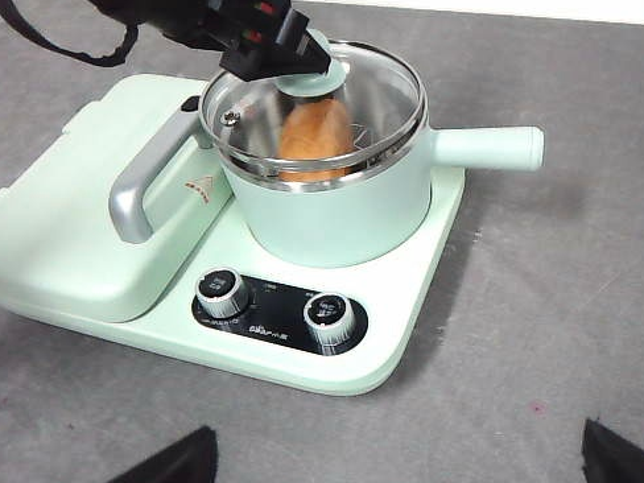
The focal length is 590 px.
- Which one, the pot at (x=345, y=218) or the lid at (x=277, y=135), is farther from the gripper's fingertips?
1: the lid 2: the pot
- 1
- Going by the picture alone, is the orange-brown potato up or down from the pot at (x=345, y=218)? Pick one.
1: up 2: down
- 1
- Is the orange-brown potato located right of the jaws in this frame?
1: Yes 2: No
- 2
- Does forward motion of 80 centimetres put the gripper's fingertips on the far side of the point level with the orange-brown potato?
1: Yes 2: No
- 1
